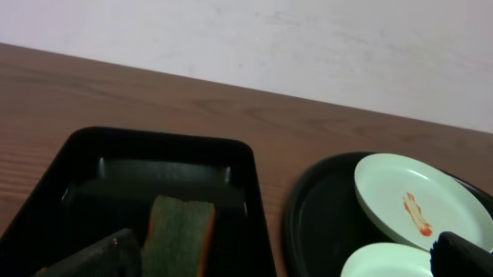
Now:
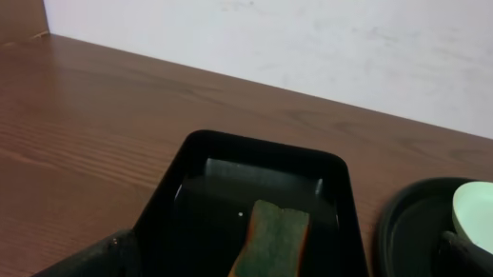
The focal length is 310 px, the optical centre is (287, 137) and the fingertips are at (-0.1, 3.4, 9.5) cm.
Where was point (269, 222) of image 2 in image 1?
[170, 217]
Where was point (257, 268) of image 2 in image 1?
[157, 268]
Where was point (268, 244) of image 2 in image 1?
[168, 240]
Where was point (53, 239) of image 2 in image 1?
out of view
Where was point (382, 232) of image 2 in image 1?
[289, 212]
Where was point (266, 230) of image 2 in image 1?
[167, 226]
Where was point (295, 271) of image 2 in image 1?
[199, 264]
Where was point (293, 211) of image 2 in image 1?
[197, 203]
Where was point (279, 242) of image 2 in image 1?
[181, 236]
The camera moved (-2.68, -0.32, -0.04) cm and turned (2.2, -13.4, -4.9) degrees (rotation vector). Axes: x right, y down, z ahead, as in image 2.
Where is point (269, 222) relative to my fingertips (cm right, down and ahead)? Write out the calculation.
In image 1: (170, 217)
Lens distortion: small
Corrected for the turn = (170, 217) rotated by (-2.2, 13.4, 4.9) degrees = (240, 218)
Shift in x = 240 − 269 = -29 px
Pixels from centre = 240 − 287 = -47 px
Depth = (focal length × move right − pixels from centre × move ahead) ÷ shift = (310 × (-2.68) − (-47) × (-0.04)) ÷ (-29) = (-830.8 − 1.88) ÷ (-29) = -832.68 ÷ (-29) = 28.7 cm
Right of the camera = (x − centre x) × depth ÷ focal length = (269 − 287) × 28.7 ÷ 310 = -1.7 cm
Down from the camera = (y − centre y) × depth ÷ focal length = (222 − 137) × 28.7 ÷ 310 = 7.9 cm
From the fingertips = (right, down, depth) − fingertips = (-1.7, 7.9, 28.7) − (-0.1, 3.4, 9.5) = (-1.6, 4.5, 19.2) cm
Between the fingers? no
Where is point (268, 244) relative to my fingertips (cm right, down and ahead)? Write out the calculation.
In image 1: (168, 240)
Lens distortion: small
Corrected for the turn = (168, 240) rotated by (-2.2, 13.4, 4.9) degrees = (236, 240)
Shift in x = 236 − 268 = -32 px
Pixels from centre = 236 − 287 = -51 px
Depth = (focal length × move right − pixels from centre × move ahead) ÷ shift = (310 × (-2.68) − (-51) × (-0.04)) ÷ (-32) = (-830.8 − 2.04) ÷ (-32) = -832.84 ÷ (-32) = 26.0 cm
Right of the camera = (x − centre x) × depth ÷ focal length = (268 − 287) × 26.0 ÷ 310 = -1.6 cm
Down from the camera = (y − centre y) × depth ÷ focal length = (244 − 137) × 26.0 ÷ 310 = 9.0 cm
From the fingertips = (right, down, depth) − fingertips = (-1.6, 9.0, 26.0) − (-0.1, 3.4, 9.5) = (-1.5, 5.6, 16.5) cm
Between the fingers? no
